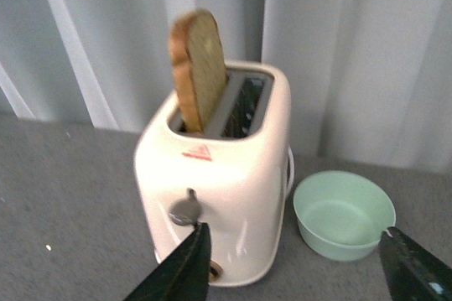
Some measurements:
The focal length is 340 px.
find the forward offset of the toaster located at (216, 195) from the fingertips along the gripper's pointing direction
13.7cm
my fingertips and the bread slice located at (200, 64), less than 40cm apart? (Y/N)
Y
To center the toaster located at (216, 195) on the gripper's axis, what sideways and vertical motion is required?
Left 4.5cm, then down 8.0cm
